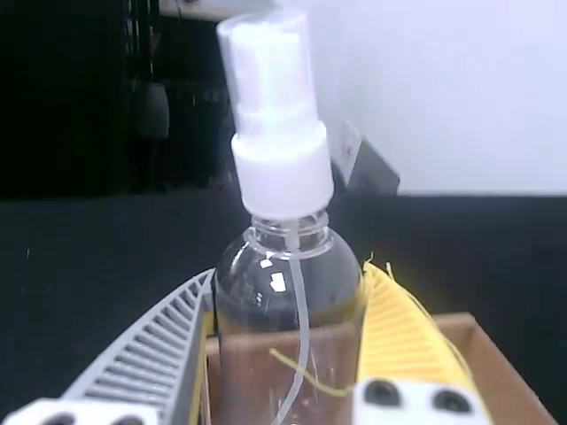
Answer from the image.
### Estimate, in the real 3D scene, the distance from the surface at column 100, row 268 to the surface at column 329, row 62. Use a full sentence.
The real-world distance between the surface at column 100, row 268 and the surface at column 329, row 62 is approximately 140.7 cm.

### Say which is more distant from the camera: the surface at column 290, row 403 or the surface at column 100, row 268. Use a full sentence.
Checking the surface at column 290, row 403 against the surface at column 100, row 268, the farther from the camera turns out to be the surface at column 100, row 268.

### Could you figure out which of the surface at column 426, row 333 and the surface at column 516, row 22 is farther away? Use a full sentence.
Ranking the surface at column 426, row 333 and the surface at column 516, row 22 by depth, the farther comes out as the surface at column 516, row 22.

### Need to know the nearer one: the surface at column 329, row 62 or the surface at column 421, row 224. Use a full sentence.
Of the surface at column 329, row 62 and the surface at column 421, row 224, the one in front from the camera's view is the surface at column 421, row 224.

